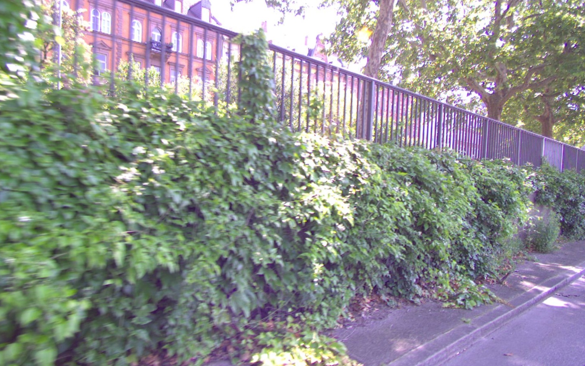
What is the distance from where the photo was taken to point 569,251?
9359mm

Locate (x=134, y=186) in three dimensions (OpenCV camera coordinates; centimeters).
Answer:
(-98, 2, 239)

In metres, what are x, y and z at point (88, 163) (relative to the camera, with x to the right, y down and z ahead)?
(-1.17, -0.11, 2.20)

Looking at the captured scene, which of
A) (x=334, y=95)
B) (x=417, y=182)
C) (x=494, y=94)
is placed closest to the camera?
(x=334, y=95)

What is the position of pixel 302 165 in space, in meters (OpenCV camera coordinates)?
(0.09, -0.15, 3.66)

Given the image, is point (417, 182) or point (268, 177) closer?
point (268, 177)

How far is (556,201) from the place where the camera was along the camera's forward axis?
11174mm

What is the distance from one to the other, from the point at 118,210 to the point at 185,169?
24.3 inches

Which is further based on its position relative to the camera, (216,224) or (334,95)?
(334,95)

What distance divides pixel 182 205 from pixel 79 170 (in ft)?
2.40

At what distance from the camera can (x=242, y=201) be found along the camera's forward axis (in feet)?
9.96

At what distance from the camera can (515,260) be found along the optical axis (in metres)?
7.69

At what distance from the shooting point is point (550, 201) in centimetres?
1040

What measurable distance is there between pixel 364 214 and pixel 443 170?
1.62 m

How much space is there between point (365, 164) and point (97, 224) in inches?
115

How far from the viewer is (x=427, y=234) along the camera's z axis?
521 cm

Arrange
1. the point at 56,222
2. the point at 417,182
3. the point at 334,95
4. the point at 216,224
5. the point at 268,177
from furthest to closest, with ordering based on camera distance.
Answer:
1. the point at 417,182
2. the point at 334,95
3. the point at 268,177
4. the point at 216,224
5. the point at 56,222

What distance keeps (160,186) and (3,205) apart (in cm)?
100

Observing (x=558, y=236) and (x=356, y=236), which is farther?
(x=558, y=236)

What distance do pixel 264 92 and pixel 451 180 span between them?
302 cm

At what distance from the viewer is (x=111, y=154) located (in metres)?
2.39

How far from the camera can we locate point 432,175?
17.3ft

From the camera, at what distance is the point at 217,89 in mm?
3127
